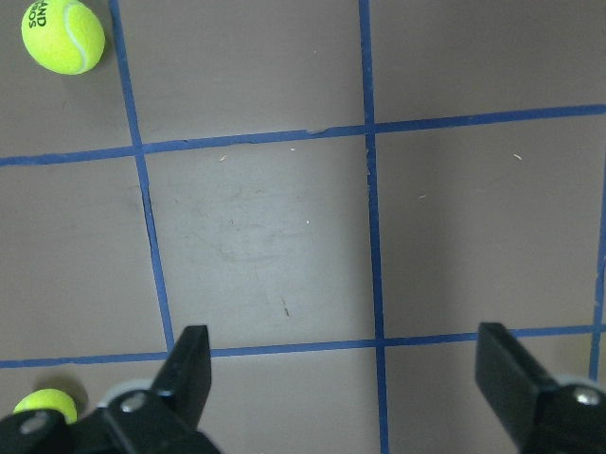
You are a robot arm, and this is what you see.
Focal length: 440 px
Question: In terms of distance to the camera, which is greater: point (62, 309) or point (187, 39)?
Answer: Farther: point (62, 309)

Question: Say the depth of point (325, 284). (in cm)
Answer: Close to 48.6cm.

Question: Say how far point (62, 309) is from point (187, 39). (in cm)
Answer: The distance is about 33.0cm.

